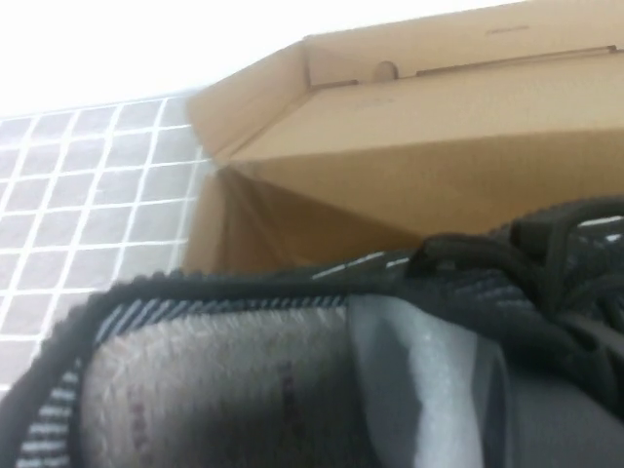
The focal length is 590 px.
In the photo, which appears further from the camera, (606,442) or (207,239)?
(207,239)

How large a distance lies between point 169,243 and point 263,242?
0.536 ft

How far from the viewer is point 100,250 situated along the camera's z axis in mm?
524

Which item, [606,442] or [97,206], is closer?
[606,442]

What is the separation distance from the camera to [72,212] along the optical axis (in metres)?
0.559

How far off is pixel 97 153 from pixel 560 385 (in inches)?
22.41

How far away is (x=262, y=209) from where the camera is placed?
1.144 feet

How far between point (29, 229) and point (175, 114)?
0.579 feet

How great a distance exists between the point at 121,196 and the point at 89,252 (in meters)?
0.059

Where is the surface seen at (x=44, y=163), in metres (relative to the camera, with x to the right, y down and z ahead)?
(-0.270, -0.085, 0.606)

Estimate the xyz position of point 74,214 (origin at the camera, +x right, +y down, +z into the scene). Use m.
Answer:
(-0.220, -0.030, 0.556)

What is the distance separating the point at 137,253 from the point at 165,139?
12.3 cm

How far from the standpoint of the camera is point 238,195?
13.47 inches

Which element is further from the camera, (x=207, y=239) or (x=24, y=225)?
(x=24, y=225)

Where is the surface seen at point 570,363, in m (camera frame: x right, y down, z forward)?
(0.041, 0.018, 0.093)

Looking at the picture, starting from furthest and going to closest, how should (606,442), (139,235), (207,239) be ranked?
(139,235) → (207,239) → (606,442)

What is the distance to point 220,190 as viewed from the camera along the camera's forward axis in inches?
13.16

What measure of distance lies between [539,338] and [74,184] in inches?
21.67

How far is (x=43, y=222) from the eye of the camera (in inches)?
22.24

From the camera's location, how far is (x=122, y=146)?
580 millimetres

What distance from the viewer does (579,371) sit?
0.299ft

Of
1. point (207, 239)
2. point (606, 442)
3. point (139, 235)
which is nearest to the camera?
point (606, 442)

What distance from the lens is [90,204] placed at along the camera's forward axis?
1.828 feet
